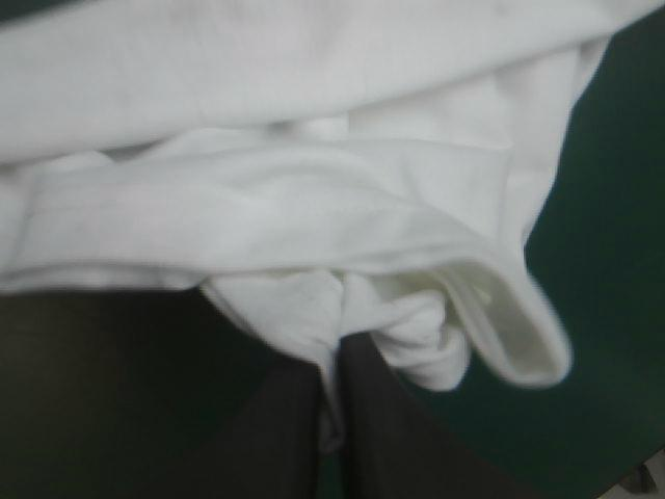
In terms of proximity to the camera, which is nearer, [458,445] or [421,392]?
[458,445]

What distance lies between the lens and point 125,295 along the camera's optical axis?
0.188m

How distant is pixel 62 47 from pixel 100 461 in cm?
15.0

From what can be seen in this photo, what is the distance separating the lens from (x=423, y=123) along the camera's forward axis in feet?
0.592

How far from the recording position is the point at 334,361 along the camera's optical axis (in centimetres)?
10.2

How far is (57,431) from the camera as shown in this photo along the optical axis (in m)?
0.192

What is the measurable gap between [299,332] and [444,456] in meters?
0.046

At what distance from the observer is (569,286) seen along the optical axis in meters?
0.232

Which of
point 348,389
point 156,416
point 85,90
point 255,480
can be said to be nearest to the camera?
point 255,480

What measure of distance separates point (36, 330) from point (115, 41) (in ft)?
0.346

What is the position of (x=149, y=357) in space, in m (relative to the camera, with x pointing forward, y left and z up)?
(0.195, 0.067, -0.050)

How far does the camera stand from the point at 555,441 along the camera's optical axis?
0.246m

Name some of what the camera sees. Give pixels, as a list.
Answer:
- stitched hem [520, 355]

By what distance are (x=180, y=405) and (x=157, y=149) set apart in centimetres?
10.5

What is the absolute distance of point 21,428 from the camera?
0.620 ft

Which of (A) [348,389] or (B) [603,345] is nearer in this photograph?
(A) [348,389]

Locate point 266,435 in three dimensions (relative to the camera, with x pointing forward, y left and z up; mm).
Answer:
(73, 9, -30)

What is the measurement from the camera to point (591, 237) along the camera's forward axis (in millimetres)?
230
